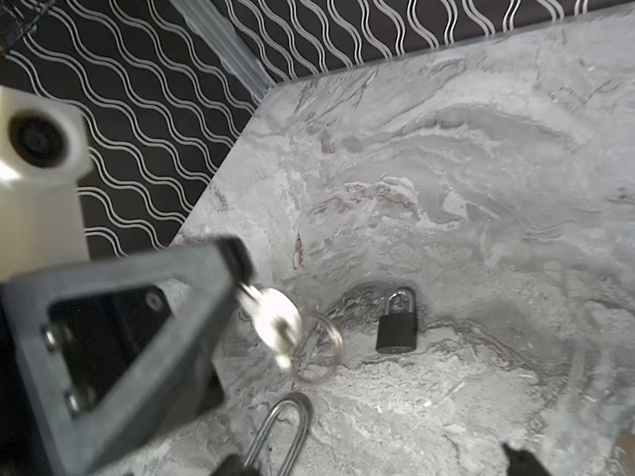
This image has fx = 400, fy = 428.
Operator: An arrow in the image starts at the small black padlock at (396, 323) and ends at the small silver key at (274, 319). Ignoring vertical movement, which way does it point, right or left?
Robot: Left.
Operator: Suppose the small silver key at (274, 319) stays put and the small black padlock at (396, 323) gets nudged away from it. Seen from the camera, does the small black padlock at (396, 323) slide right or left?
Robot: Right.
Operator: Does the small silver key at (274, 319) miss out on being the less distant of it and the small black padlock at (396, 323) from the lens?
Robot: No.
